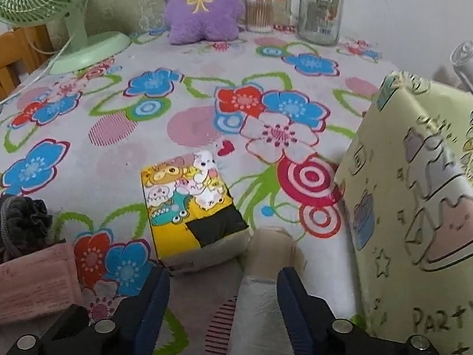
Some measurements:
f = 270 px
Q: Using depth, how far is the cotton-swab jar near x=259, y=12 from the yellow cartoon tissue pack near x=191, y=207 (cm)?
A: about 44.4 cm
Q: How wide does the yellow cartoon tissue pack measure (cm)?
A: about 4.9 cm
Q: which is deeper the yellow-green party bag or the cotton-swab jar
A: the cotton-swab jar
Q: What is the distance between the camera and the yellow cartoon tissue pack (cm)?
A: about 15.5 cm
